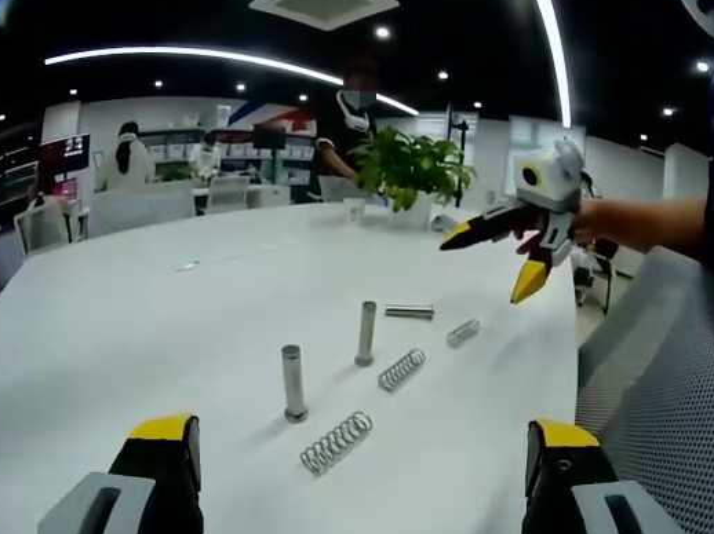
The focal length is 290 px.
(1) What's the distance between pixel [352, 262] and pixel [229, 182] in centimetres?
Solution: As the crow flies, pixel [352, 262] to pixel [229, 182] is 258.2cm.
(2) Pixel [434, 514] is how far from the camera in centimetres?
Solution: The z-distance from the camera to pixel [434, 514] is 11.5cm.
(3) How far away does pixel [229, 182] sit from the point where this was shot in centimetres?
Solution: Measured from the camera, pixel [229, 182] is 263.5cm away.
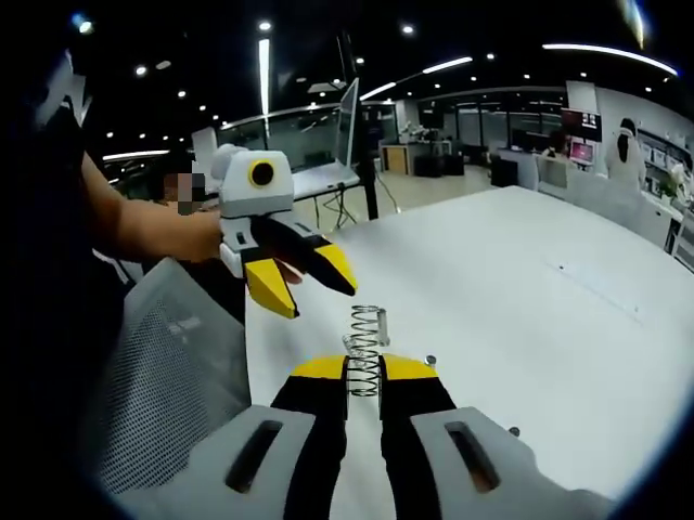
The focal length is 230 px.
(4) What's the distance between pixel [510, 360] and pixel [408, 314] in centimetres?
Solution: As the crow flies, pixel [510, 360] to pixel [408, 314] is 16.6cm.
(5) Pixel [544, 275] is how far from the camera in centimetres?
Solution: The z-distance from the camera to pixel [544, 275] is 33.6cm.
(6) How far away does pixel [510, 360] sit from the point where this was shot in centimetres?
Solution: Measured from the camera, pixel [510, 360] is 21.9cm away.
